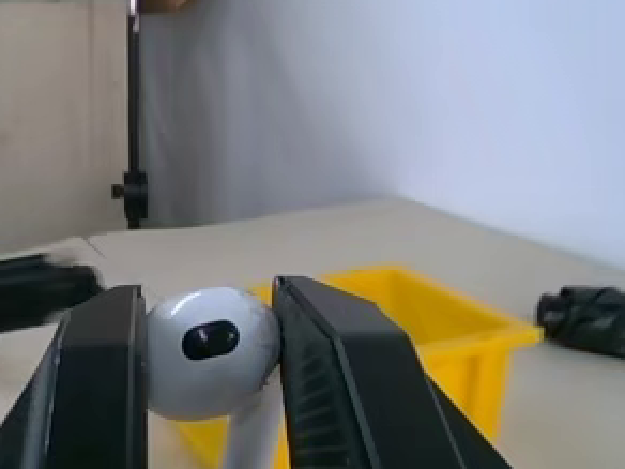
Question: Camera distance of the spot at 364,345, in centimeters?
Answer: The depth is 7.9cm.

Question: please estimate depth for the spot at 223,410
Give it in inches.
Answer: Estimated at 4.0in.

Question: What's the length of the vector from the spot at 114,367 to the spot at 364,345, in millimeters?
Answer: Best guess: 23mm.

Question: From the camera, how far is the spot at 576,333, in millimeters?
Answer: The depth is 643mm.

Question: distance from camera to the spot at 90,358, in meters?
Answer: About 0.073m.

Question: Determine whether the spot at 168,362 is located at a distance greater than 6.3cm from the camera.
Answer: yep

